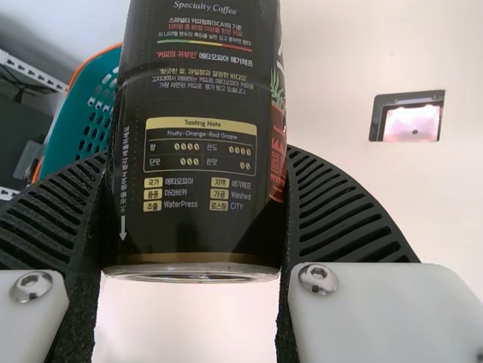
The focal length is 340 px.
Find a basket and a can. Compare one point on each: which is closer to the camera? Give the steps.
Basket: pixel (80, 131), depth ≈ 73.5 cm
Can: pixel (195, 180), depth ≈ 8.8 cm
Depths: 8.8 < 73.5
Closer: can
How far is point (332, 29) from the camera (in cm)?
41.0
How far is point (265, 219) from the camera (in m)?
0.09
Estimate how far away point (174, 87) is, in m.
0.09
